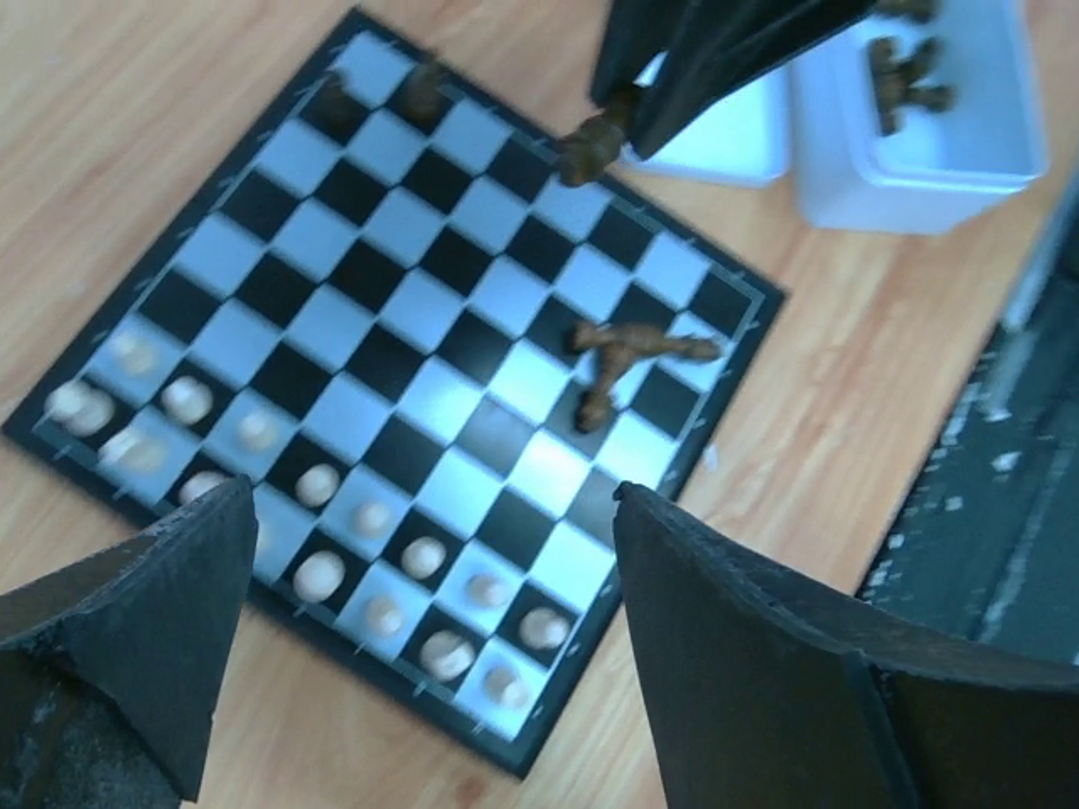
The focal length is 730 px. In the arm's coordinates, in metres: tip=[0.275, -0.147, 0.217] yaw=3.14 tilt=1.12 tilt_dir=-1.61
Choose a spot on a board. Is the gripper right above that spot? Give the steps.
Board: pixel (361, 290)
Where the gripper would land: (398, 544)
Error right in the picture ≈ -0.020 m
Error up in the picture ≈ 0.121 m
Picture right, in the arm's axes = (cos(yaw), sin(yaw)) = (cos(3.14), sin(3.14)) = (-1.000, 0.002)
Picture up, in the arm's axes = (-sin(yaw), cos(yaw)) = (-0.002, -1.000)
Move = error right × picture right + error up × picture up = -0.020 × (-1.000, 0.002) + 0.121 × (-0.002, -1.000) = (0.020, -0.121) m
Goal = tip + move = (0.275, -0.147) + (0.020, -0.121) = (0.295, -0.268) m
Distance to move = √(0.020² + (-0.121)²) = 0.123 m
Lined up (within 0.02 m)? 0.123 ≥ 0.02, so no
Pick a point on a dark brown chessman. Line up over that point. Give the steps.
Dark brown chessman: pixel (589, 150)
Where the gripper would land: (398, 544)
Error right in the picture ≈ 0.051 m
Error up in the picture ≈ 0.112 m
Picture right, in the arm's axes = (cos(yaw), sin(yaw)) = (cos(3.14), sin(3.14)) = (-1.000, 0.002)
Picture up, in the arm's axes = (-sin(yaw), cos(yaw)) = (-0.002, -1.000)
Move = error right × picture right + error up × picture up = 0.051 × (-1.000, 0.002) + 0.112 × (-0.002, -1.000) = (-0.051, -0.112) m
Goal = tip + move = (0.275, -0.147) + (-0.051, -0.112) = (0.224, -0.259) m
Distance to move = √((-0.051)² + (-0.112)²) = 0.123 m
Lined up already (within 0.02 m)? 0.123 ≥ 0.02, so no
